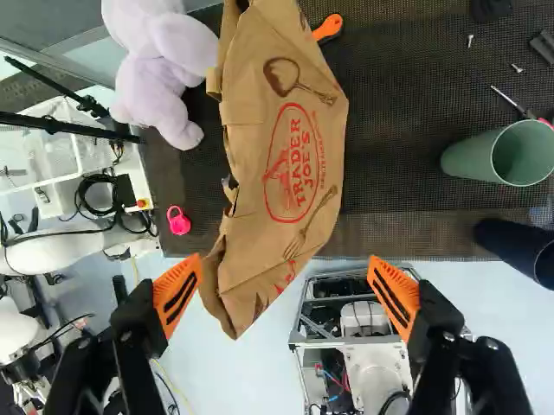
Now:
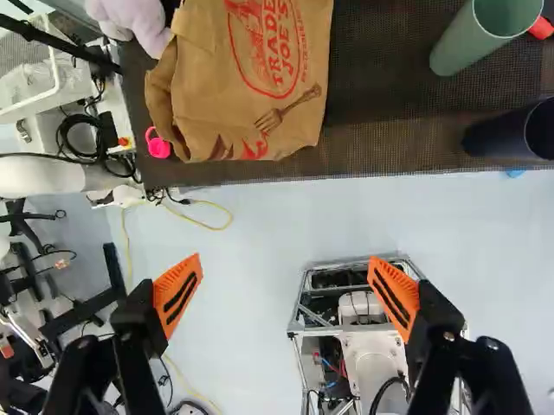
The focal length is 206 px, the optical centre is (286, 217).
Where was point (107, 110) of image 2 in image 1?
[125, 172]
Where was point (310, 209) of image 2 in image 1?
hidden
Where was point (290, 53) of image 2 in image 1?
[311, 169]
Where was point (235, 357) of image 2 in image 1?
[243, 391]
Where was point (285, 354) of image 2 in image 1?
[293, 389]
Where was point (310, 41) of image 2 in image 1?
[328, 150]
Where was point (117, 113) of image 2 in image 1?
[135, 176]
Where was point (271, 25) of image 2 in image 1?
[296, 158]
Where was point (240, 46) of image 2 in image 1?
[271, 196]
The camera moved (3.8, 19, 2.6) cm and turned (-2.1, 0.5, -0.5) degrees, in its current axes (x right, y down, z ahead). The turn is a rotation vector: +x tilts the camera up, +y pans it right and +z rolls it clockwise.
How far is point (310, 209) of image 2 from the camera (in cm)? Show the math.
Same point in image 1: hidden, so can't triangulate
Depth ≈ 122.2 cm
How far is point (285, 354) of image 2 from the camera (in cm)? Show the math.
Same point in image 1: (293, 389)
Lens distortion: small
With the camera's turn undone = (293, 389) rotated by (2.1, -0.5, 0.5) degrees = (290, 377)
Shift in y = 377 − 354 = 23 px
Pixels from centre = 377 − 217 = 160 px
Depth = (focal length × move down − pixels from centre × move ahead) ÷ shift = (206 × 19 − 160 × 2.6) ÷ 23 = (3914 − 416) ÷ 23 = 3498 ÷ 23 = 152.1 cm
